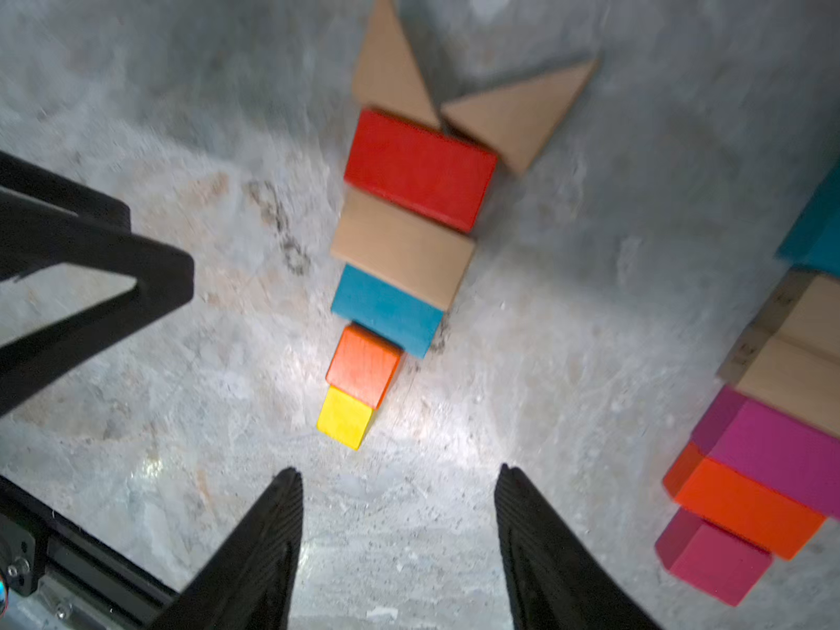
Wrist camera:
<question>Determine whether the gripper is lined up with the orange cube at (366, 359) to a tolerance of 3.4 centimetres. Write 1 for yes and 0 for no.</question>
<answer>1</answer>
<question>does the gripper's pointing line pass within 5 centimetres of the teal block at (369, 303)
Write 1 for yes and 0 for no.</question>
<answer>1</answer>
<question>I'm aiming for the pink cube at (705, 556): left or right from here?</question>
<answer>right</answer>
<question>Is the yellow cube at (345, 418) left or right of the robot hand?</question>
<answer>left</answer>
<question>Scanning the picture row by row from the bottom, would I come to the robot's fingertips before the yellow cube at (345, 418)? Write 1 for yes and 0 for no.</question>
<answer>1</answer>
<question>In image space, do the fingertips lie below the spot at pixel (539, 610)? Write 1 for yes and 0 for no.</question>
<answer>0</answer>
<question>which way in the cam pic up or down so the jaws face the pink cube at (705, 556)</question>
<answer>down</answer>
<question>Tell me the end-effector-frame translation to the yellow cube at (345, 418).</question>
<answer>left by 2.6 centimetres, down by 3.6 centimetres, forward by 7.4 centimetres</answer>
